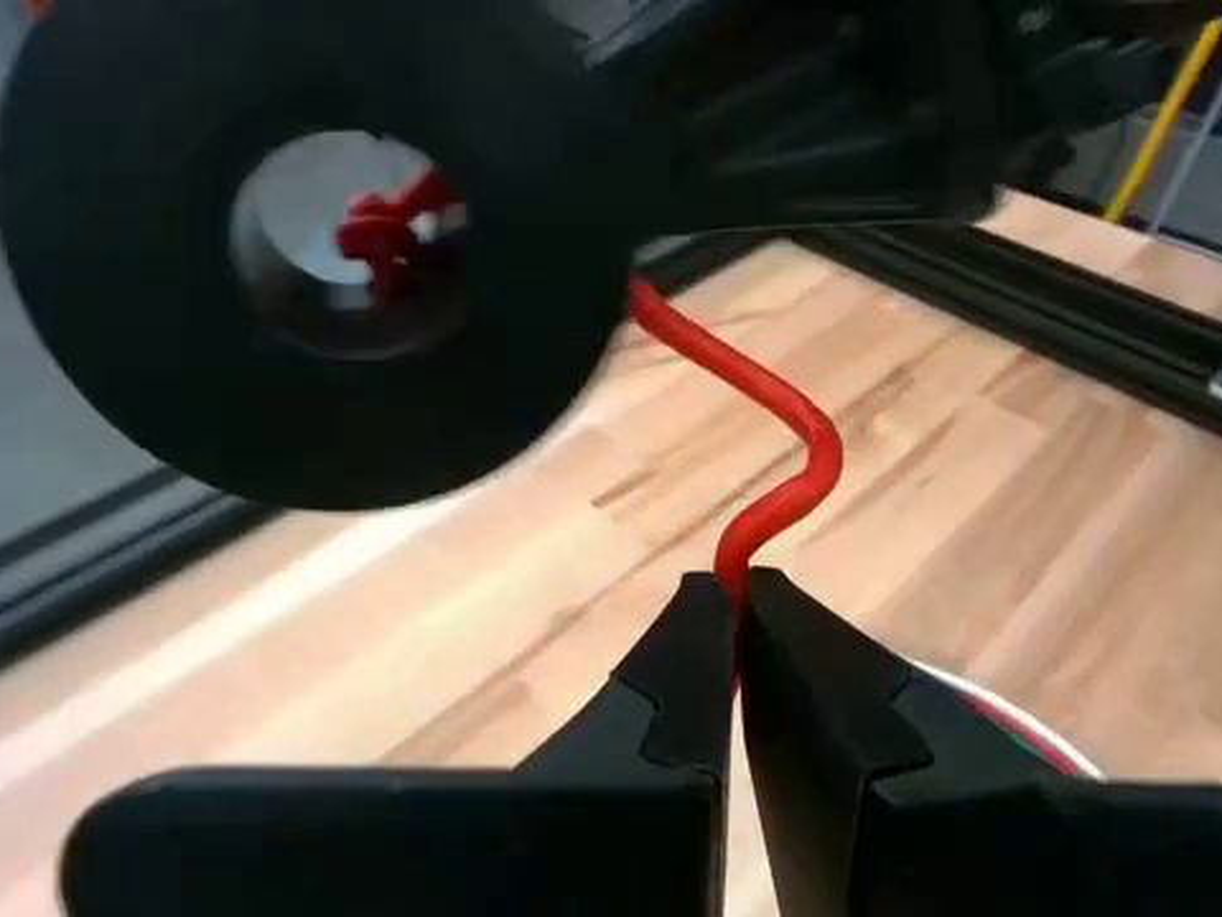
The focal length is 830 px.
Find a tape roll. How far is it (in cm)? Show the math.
Position in the image: (161, 90)
Edge pixels: (8, 254), (627, 254)
Apparent span = 627 - 8 = 619 px
Physical span ~ 6.6 cm
Distance = focal length * physical span / apparent span = 830 * 6.6 / 619 = 8.8 cm
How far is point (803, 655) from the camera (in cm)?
7.8
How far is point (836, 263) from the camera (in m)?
0.56
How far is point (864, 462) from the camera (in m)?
0.42
